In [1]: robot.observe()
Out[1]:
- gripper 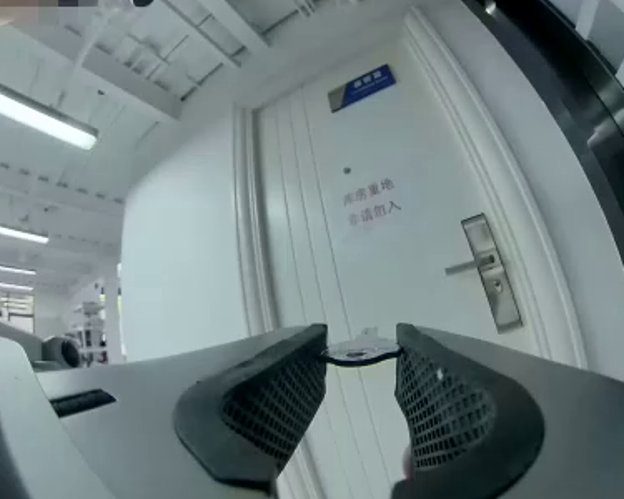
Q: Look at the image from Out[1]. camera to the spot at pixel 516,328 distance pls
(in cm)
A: Approximately 53.0 cm.
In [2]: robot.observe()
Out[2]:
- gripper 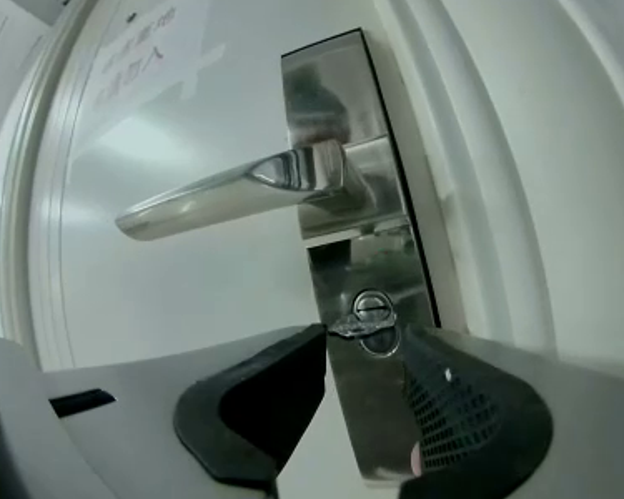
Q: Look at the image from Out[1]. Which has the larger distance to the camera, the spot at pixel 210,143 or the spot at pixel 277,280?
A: The spot at pixel 210,143 sits farther back.
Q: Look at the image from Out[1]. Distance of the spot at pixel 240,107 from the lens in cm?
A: 121.7 cm from the camera.
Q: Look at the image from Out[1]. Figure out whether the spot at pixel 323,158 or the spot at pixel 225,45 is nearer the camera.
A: The spot at pixel 323,158 sits closer.
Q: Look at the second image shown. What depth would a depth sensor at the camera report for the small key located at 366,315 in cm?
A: Looks like 13.1 cm.
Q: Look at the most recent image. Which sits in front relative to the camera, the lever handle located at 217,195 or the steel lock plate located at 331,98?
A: The lever handle is closer to the camera.
